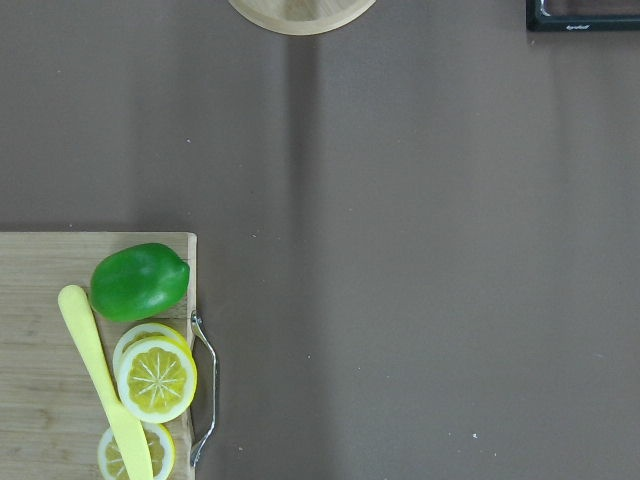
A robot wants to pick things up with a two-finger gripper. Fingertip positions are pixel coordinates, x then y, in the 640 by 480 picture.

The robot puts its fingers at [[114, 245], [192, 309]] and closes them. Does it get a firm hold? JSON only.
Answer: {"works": true}

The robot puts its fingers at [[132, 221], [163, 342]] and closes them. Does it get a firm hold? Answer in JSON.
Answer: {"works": true}

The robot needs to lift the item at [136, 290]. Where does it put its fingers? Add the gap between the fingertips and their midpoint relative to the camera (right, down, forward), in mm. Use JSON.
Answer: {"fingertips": [[133, 234], [163, 328]], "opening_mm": 70, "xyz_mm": [-124, 31, 332]}

